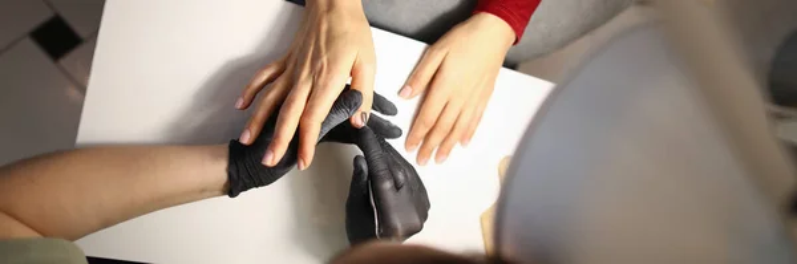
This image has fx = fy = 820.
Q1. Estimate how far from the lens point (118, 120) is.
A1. Roughly 87 centimeters from the viewpoint.

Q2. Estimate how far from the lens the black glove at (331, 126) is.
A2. Roughly 85 centimeters from the viewpoint.

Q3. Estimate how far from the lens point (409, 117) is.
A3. Roughly 93 centimeters from the viewpoint.

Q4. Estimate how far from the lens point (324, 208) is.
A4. Roughly 90 centimeters from the viewpoint.

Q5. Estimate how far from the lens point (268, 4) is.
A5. Roughly 92 centimeters from the viewpoint.

